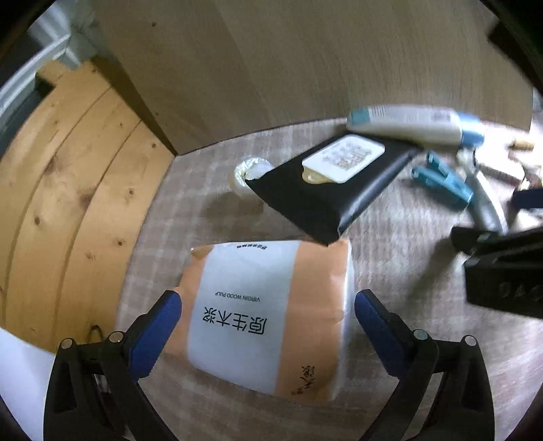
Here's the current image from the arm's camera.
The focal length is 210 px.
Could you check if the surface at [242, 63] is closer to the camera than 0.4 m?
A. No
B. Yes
B

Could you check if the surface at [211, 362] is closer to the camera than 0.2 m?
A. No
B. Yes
B

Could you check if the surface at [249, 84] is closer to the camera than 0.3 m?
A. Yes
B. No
A

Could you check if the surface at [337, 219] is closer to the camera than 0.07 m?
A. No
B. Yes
A

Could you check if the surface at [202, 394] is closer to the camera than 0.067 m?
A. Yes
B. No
B

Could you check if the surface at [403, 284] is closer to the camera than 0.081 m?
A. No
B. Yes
A

